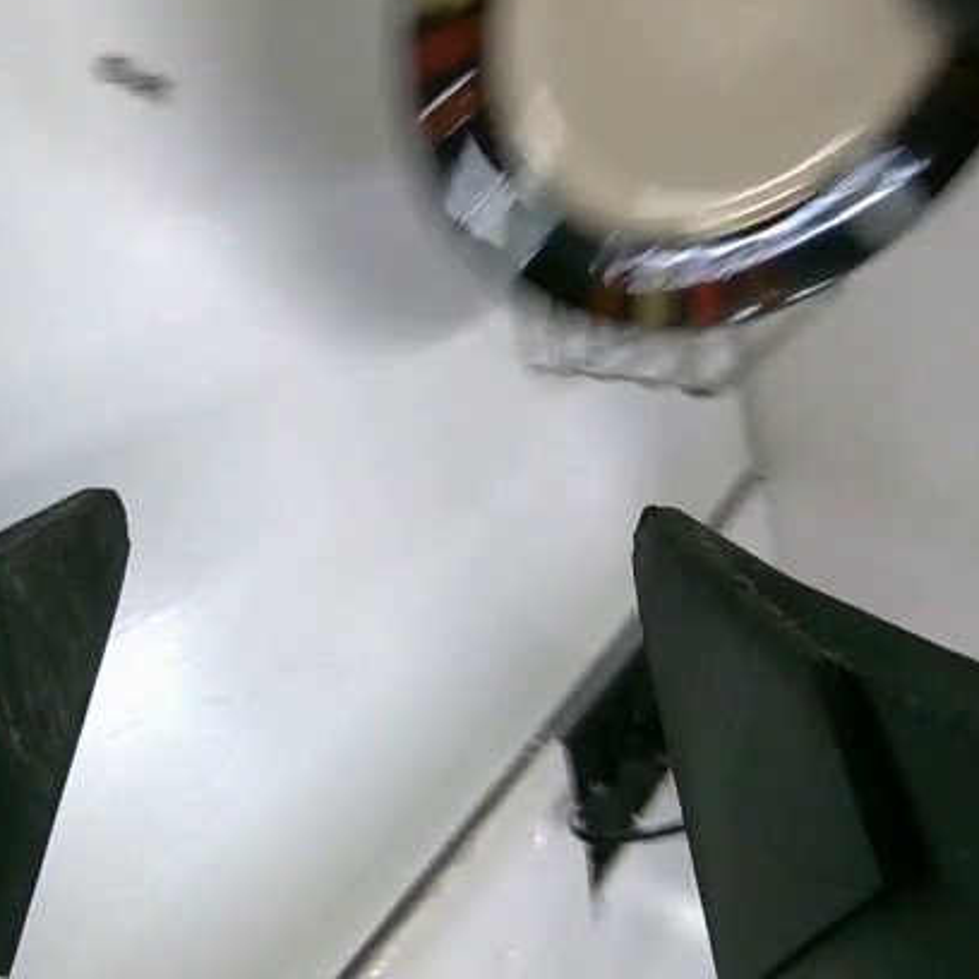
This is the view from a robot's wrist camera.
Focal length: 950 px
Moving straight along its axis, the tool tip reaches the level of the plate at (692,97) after 19.0 centimetres.
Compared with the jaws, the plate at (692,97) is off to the right.
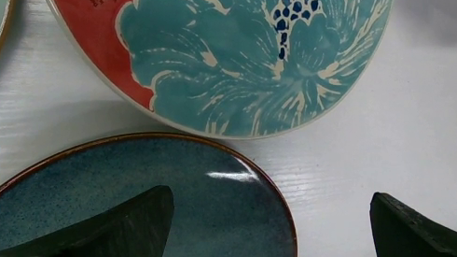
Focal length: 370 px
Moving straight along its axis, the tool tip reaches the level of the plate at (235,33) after 11.6 centimetres.
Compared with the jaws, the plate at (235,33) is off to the left.
